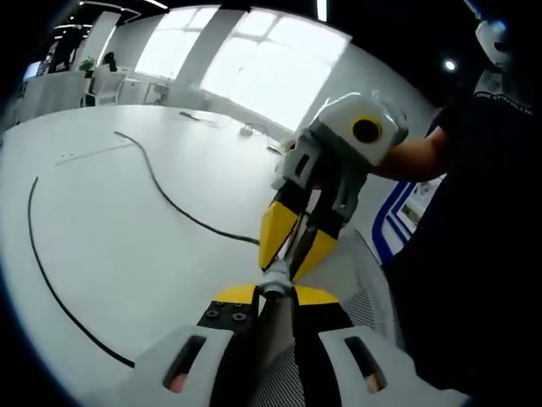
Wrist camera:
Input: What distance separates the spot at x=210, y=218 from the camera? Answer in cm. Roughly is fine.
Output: around 37 centimetres
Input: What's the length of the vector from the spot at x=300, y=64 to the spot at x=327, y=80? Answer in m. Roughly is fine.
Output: around 0.48 metres
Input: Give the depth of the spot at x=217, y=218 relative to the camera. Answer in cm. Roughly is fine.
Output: around 38 centimetres
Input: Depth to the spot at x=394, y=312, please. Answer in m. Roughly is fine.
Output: around 0.16 metres
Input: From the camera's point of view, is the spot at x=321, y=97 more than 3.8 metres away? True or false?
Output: false
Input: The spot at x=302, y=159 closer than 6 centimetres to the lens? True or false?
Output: false
